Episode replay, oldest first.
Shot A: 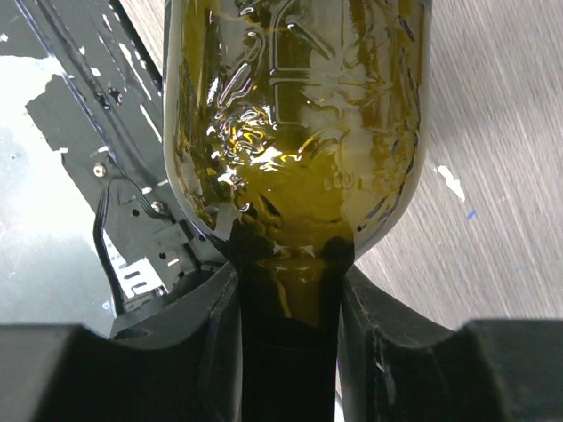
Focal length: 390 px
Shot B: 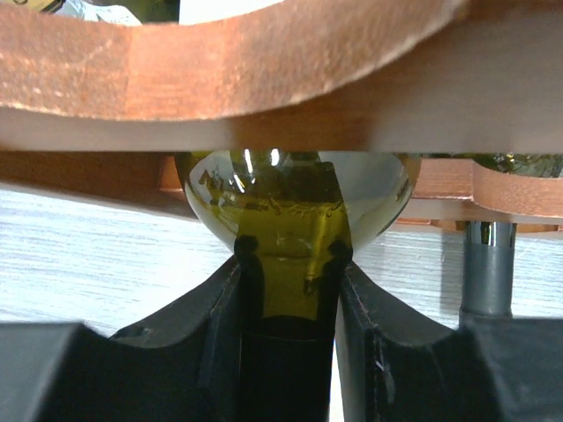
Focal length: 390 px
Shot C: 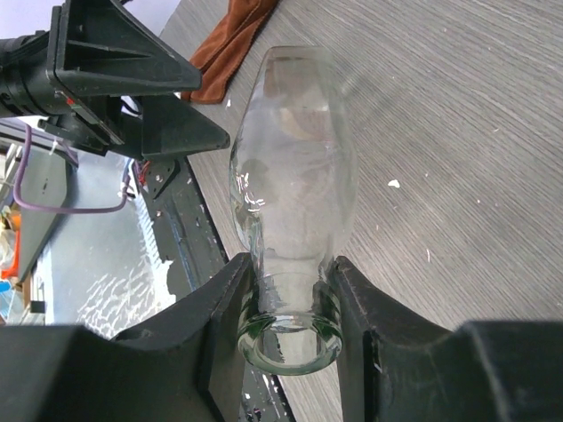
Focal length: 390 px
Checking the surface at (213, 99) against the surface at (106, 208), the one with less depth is the surface at (213, 99).
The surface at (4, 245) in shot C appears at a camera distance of 124 inches.
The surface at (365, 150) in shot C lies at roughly 13 inches from the camera.
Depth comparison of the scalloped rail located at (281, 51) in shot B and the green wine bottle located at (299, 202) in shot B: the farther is the green wine bottle.
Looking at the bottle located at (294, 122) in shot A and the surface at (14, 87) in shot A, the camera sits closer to the bottle located at (294, 122) in shot A.
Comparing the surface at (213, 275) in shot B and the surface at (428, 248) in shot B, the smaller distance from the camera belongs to the surface at (213, 275) in shot B.
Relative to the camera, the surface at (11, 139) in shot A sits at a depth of 12 inches.
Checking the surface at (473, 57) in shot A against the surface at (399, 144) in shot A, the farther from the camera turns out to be the surface at (473, 57) in shot A.
